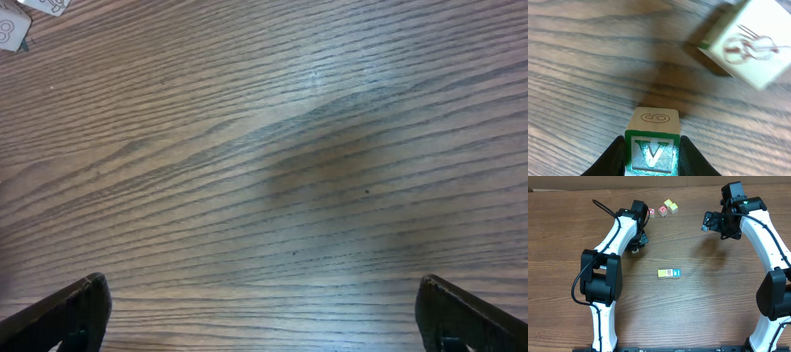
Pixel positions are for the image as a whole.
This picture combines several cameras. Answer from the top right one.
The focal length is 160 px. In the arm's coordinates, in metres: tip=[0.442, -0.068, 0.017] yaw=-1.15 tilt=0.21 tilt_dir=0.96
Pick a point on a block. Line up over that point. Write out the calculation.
Block: at (651, 146)
Where the gripper would land: (648, 144)
Gap right in the picture: about 0.003 m
Gap up in the picture: about 0.006 m
Picture right, in the arm's axes = (cos(yaw), sin(yaw)) = (cos(-1.15), sin(-1.15)) = (0.408, -0.913)
Picture up, in the arm's axes = (-sin(yaw), cos(yaw)) = (0.913, 0.408)
Move = gap right * picture right + gap up * picture up = 0.003 * (0.408, -0.913) + 0.006 * (0.913, 0.408) = (0.007, 0.000) m
Target = tip + move = (0.442, -0.068) + (0.007, 0.000) = (0.449, -0.068) m
Length of the move = sqrt(0.007^2 + 0.000^2) = 0.007 m
Lined up before the move (within 0.02 m)? 0.007 < 0.02, so yes
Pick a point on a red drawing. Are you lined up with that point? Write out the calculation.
Red drawing: at (749, 41)
Where the gripper would land: (648, 144)
Gap right in the picture: about 0.043 m
Gap up in the picture: about 0.059 m
Picture right, in the arm's axes = (cos(yaw), sin(yaw)) = (cos(-1.15), sin(-1.15)) = (0.408, -0.913)
Picture up, in the arm's axes = (-sin(yaw), cos(yaw)) = (0.913, 0.408)
Move = gap right * picture right + gap up * picture up = 0.043 * (0.408, -0.913) + 0.059 * (0.913, 0.408) = (0.071, -0.015) m
Target = tip + move = (0.442, -0.068) + (0.071, -0.015) = (0.513, -0.083) m
Length of the move = sqrt(0.071^2 + (-0.015)^2) = 0.073 m
Lined up (within 0.02 m)? 0.073 >= 0.02, so no
